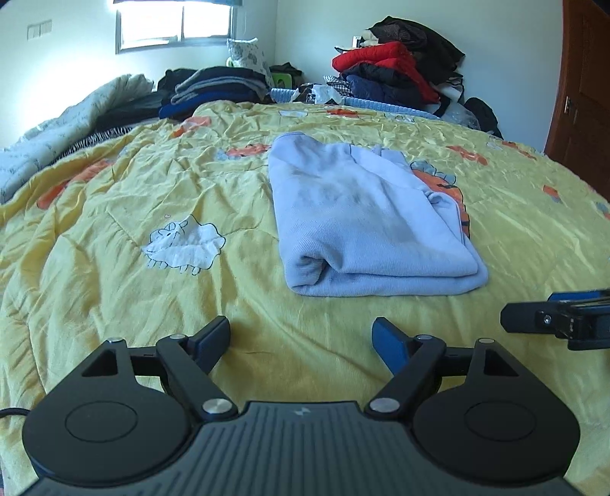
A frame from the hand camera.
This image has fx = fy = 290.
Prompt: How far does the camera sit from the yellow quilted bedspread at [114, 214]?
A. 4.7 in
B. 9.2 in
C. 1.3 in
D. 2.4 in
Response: B.

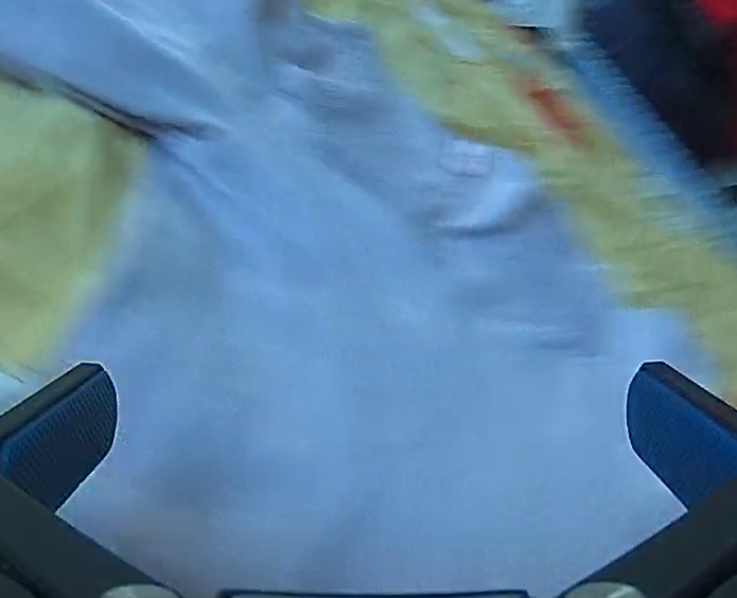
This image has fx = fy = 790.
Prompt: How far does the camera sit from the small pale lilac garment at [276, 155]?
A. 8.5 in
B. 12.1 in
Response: B.

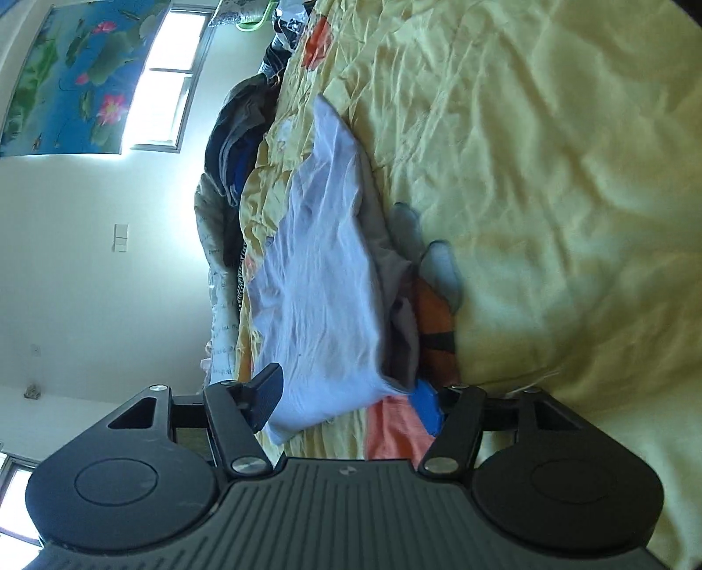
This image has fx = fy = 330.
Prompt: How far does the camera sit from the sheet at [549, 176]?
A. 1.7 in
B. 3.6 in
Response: B.

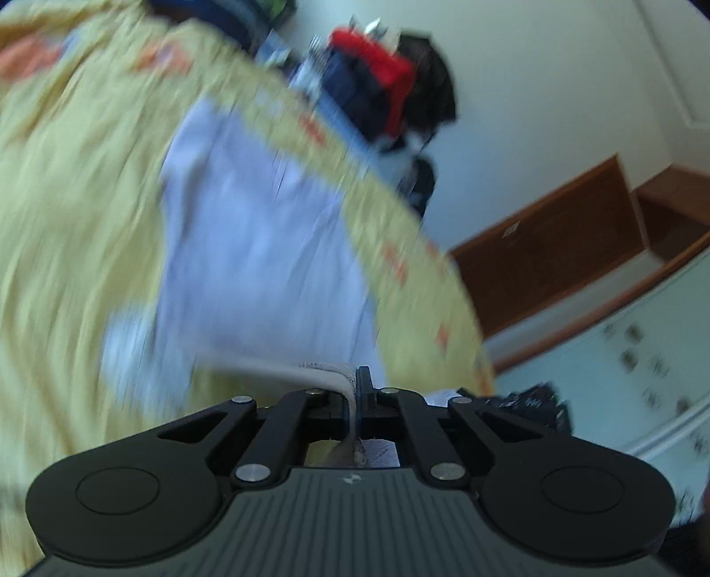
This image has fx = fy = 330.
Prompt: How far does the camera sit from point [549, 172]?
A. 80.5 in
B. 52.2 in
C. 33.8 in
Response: A.

